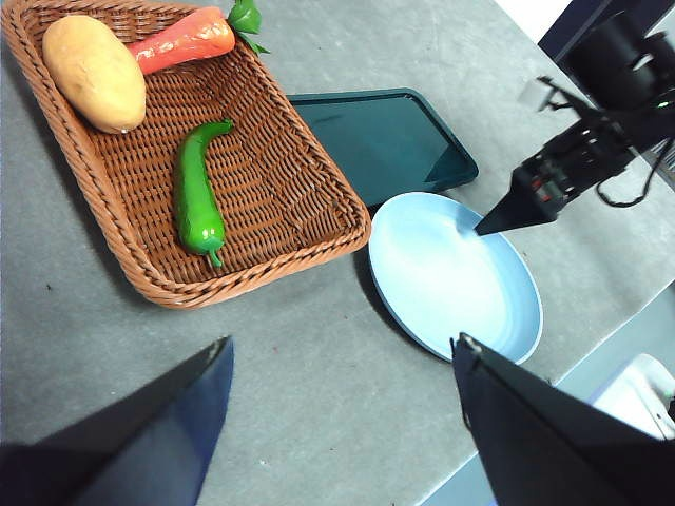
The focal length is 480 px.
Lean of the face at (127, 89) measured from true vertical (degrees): 44
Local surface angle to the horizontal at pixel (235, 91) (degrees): 64
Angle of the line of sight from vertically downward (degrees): 43
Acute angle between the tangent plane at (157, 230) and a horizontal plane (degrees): 4
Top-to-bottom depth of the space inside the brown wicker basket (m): 0.053
